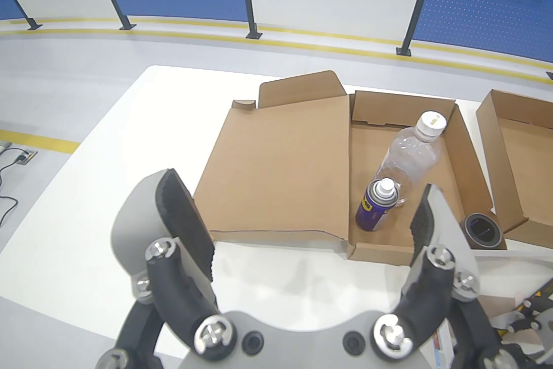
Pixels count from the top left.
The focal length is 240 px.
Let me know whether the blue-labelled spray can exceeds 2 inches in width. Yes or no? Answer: No
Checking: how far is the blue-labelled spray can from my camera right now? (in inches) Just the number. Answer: 12.6
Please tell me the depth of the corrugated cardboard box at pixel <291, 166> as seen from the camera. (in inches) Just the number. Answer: 16.6
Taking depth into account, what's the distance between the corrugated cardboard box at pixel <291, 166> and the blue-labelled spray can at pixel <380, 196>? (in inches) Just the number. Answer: 6.5
